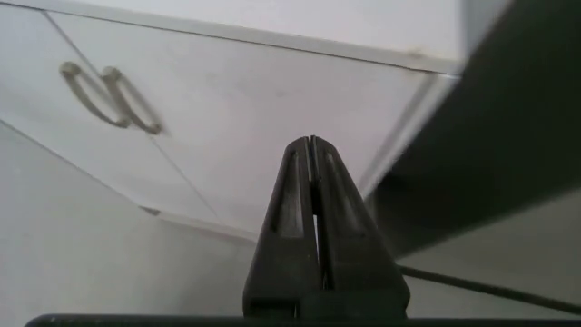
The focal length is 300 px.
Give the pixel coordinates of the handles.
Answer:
(117, 97)

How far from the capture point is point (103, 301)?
869 mm

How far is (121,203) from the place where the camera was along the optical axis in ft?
3.214

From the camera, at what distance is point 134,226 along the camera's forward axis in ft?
3.141
